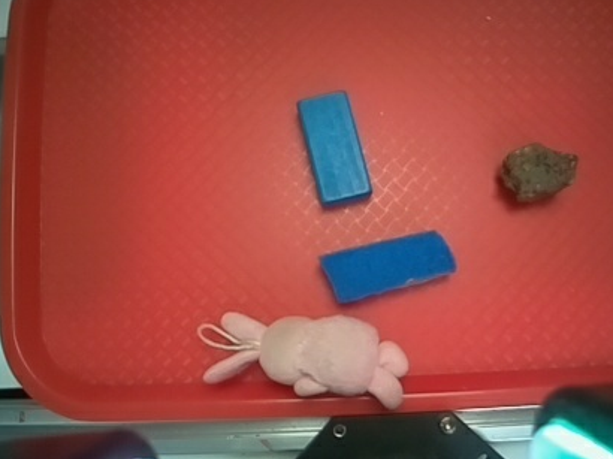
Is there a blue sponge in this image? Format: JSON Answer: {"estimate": true}
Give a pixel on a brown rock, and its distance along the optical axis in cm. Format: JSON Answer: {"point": [538, 169], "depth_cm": 27.4}
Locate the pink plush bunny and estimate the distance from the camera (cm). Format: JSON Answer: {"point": [313, 353], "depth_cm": 24.9}
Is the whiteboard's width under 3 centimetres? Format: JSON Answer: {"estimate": null}
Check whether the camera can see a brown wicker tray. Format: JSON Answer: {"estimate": false}
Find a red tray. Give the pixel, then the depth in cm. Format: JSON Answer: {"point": [172, 56], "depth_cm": 29.1}
